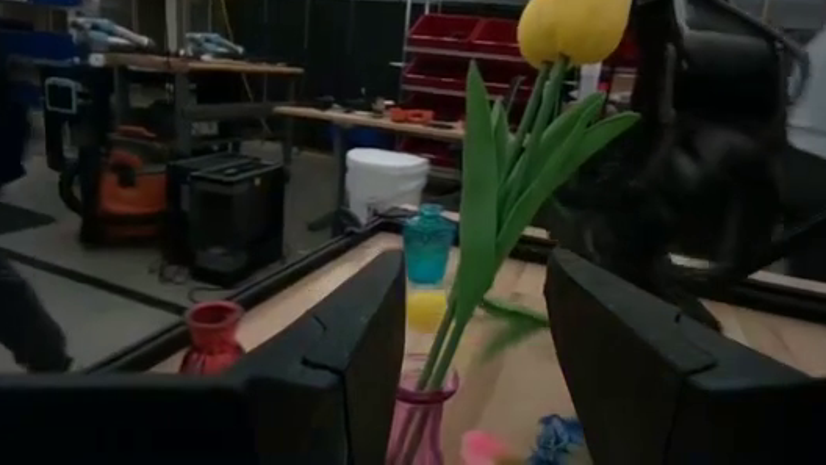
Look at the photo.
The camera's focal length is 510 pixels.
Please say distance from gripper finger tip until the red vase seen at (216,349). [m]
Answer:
I estimate 0.265 meters.
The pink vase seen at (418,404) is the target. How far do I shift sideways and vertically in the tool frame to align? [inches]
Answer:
Go 0.7 inches left and 4.0 inches down.
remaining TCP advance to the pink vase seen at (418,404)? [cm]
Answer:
7.0 centimeters along the approach axis.
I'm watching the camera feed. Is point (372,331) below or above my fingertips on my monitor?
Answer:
Point (372,331) appears below the fingertips in the picture.
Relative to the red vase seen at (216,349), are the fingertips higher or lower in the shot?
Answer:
The fingertips are higher in the shot.
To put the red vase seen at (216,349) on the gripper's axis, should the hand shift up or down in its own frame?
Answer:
Move the gripper down.
